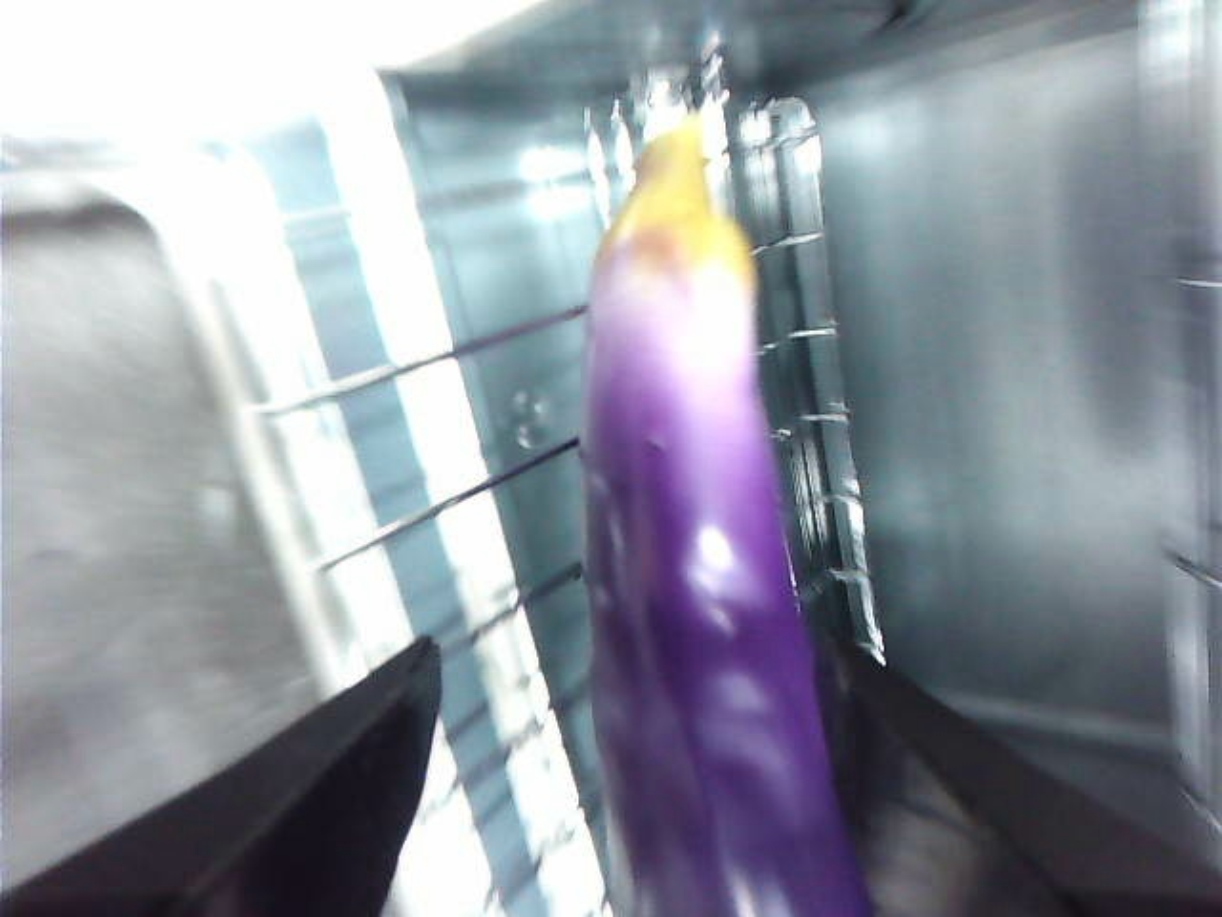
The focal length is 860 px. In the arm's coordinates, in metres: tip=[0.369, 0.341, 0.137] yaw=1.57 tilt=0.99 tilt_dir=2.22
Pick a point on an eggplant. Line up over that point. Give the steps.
Eggplant: pixel (697, 574)
Where the gripper would land: (633, 662)
Error right in the picture ≈ 0.003 m
Error up in the picture ≈ 0.013 m
Picture right, in the arm's axes = (cos(yaw), sin(yaw)) = (cos(1.57), sin(1.57)) = (0.001, 1.000)
Picture up, in the arm's axes = (-sin(yaw), cos(yaw)) = (-1.000, 0.001)
Move = error right * picture right + error up * picture up = 0.003 * (0.001, 1.000) + 0.013 * (-1.000, 0.001) = (-0.013, 0.003) m
Goal = tip + move = (0.369, 0.341) + (-0.013, 0.003) = (0.356, 0.344) m
Length of the move = sqrt((-0.013)^2 + 0.003^2) = 0.013 m
Lined up before the move (within 0.02 m)? 0.013 < 0.02, so yes
